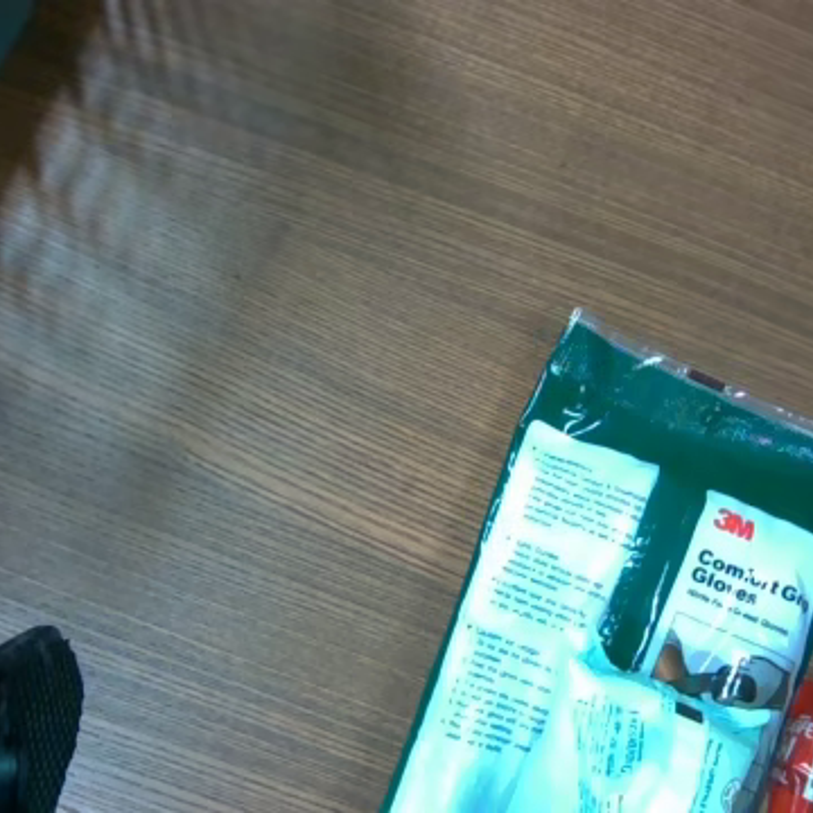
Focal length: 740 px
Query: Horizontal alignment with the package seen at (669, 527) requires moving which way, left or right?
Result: right
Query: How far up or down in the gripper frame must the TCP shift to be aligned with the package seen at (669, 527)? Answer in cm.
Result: down: 8.5 cm
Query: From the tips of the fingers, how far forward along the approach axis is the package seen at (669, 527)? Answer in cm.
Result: 15.2 cm
